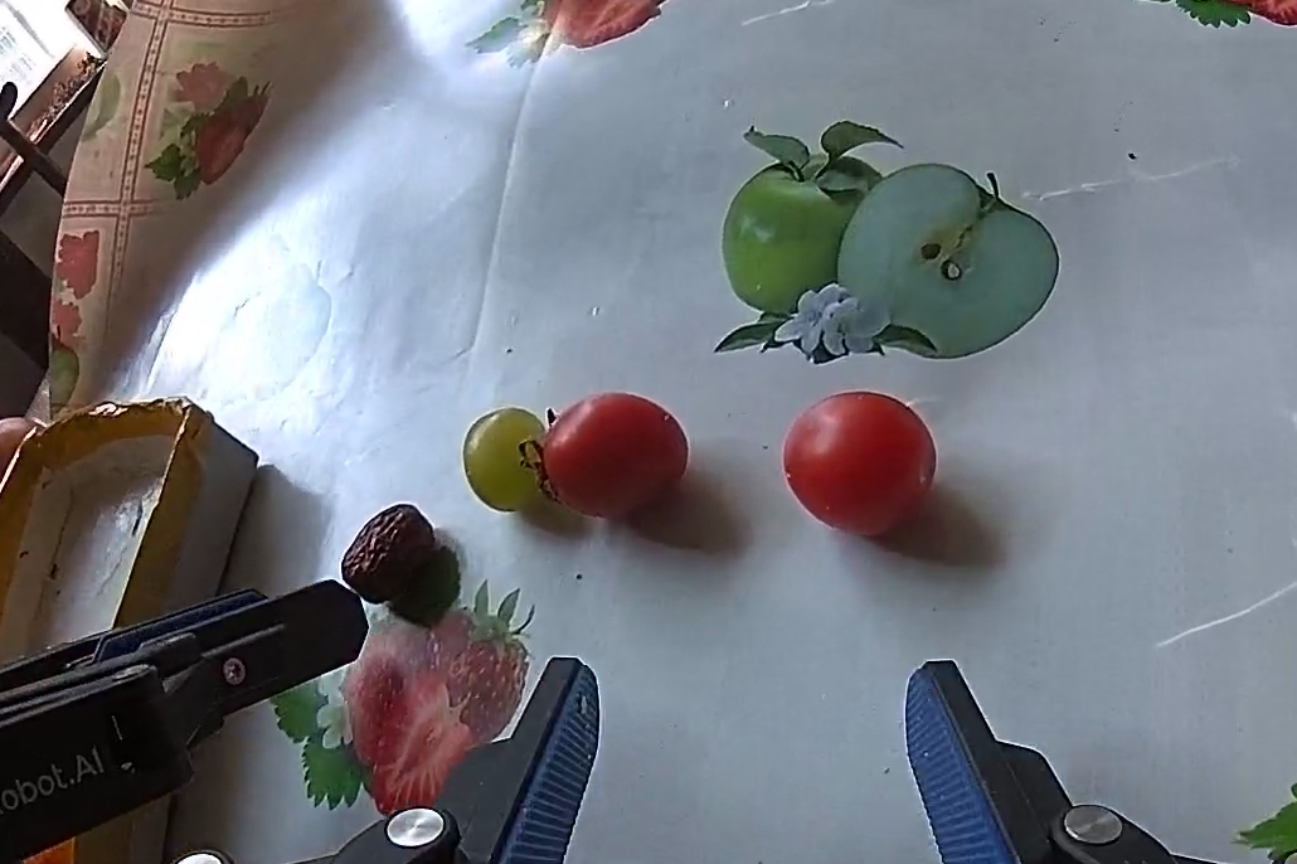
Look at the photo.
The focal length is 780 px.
Query: With respect to the small red tomato at 855,455, is the green grape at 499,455 on the right or the left as seen in the photo?
Result: Left.
Query: In the robot's view, is the small red tomato at 855,455 wider than 66 mm?
Result: No.
